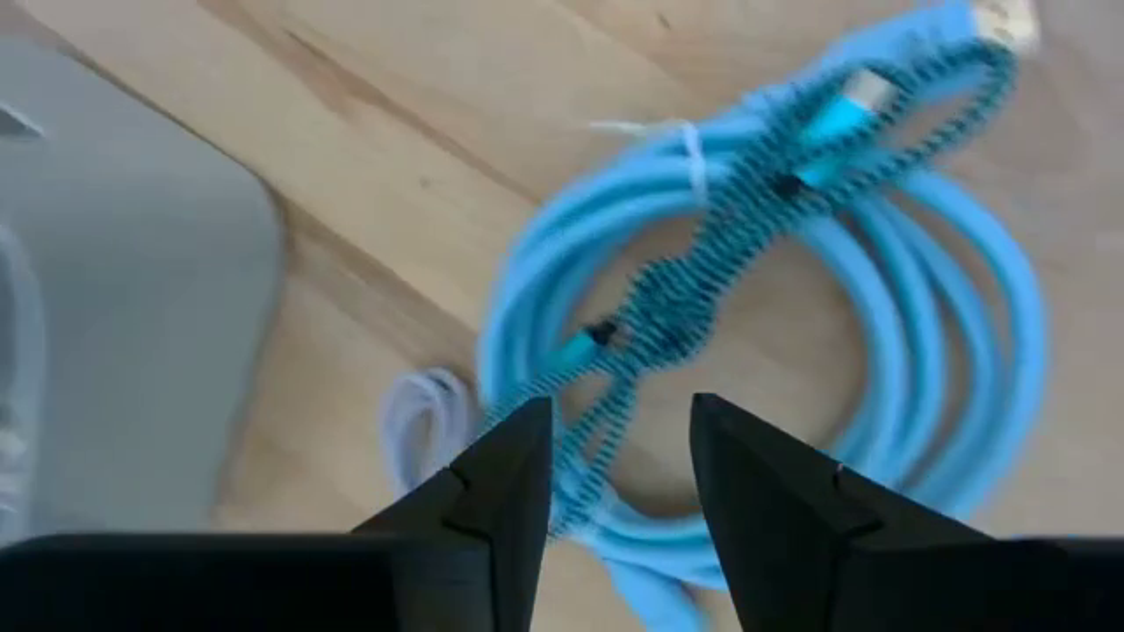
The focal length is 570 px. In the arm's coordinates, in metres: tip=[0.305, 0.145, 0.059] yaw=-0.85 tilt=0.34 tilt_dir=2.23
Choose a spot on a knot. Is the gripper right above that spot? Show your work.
Knot: pixel (673, 297)
Going straight down, the gripper lands at: (647, 363)
Error right in the image ≈ 0.005 m
Error up in the image ≈ 0.016 m
Image right, in the arm's axes = (cos(yaw), sin(yaw)) = (cos(-0.85), sin(-0.85)) = (0.660, -0.751)
Image up, in the arm's axes = (-sin(yaw), cos(yaw)) = (0.751, 0.660)
Move = error right × image right + error up × image up = 0.005 × (0.660, -0.751) + 0.016 × (0.751, 0.660) = (0.015, 0.007) m
Target = tip + move = (0.305, 0.145) + (0.015, 0.007) = (0.320, 0.152) m
Length of the move = √(0.015² + 0.007²) = 0.017 m
Lined up (within 0.02 m)? 0.017 < 0.02, so yes
